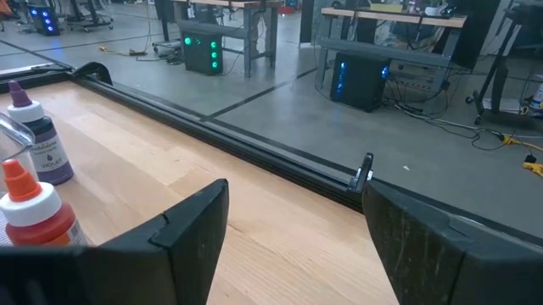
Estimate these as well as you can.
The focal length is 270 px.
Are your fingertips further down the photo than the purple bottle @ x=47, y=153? Yes.
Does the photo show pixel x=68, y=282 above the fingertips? No.
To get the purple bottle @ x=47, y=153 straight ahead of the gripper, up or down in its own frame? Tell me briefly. It's down.
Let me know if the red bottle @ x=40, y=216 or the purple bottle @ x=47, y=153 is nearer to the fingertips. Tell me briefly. The red bottle is nearer.
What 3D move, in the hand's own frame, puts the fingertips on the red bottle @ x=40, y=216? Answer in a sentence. It's 155 mm to the left, 43 mm down and 48 mm forward in the gripper's frame.
